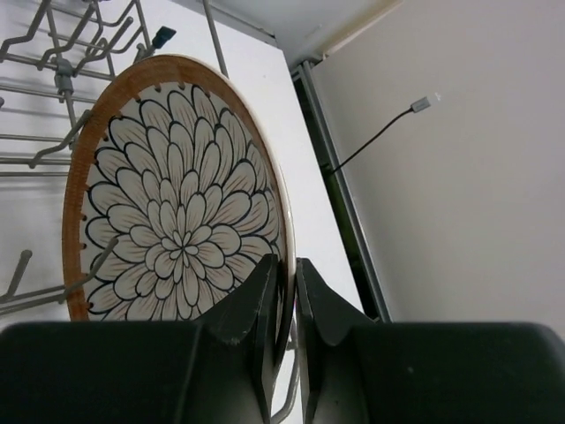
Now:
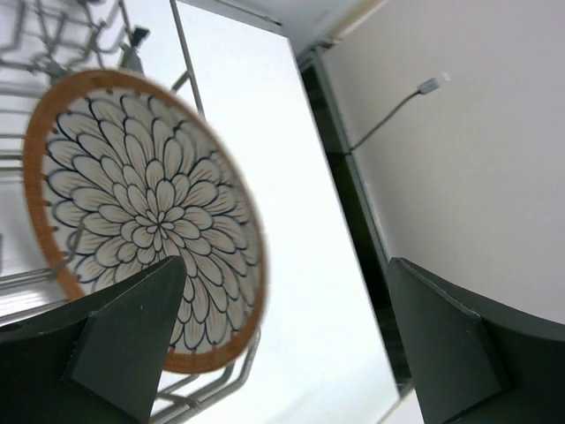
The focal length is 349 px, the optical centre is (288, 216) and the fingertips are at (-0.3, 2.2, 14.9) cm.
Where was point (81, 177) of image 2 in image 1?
[121, 193]
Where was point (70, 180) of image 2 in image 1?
[110, 195]
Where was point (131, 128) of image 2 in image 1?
[175, 135]
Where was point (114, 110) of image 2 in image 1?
[161, 114]
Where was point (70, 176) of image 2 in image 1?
[111, 190]
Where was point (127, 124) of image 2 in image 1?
[172, 131]
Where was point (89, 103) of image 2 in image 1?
[139, 106]
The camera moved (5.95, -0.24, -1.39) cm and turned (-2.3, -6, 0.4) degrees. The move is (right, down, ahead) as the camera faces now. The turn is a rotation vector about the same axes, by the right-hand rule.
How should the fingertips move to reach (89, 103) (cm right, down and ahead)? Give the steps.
Match in image 1: (139, 106)
Lens distortion: small
With the camera's turn undone = (139, 106) rotated by (2.3, 6, -0.4) degrees = (178, 96)
Shift in x = 178 - 89 = 89 px
Pixels from centre = 178 - 288 = -110 px
Depth = (focal length · move right - pixels from centre · move ahead) / shift = (349 · 5.95 - (-110) · (-1.39)) / 89 = (2076.55 - 152.9) / 89 = 1923.65 / 89 = 21.6 cm
Right of the camera ≈ -12.5 cm
Down from the camera ≈ -7.1 cm
From the fingertips = (right, down, depth) - fingertips = (-12.5, -7.1, 21.6) - (-0.3, 2.2, 14.9) = (-12.2, -9.3, 6.7) cm
If I closed now, would that point be between the fingertips? no
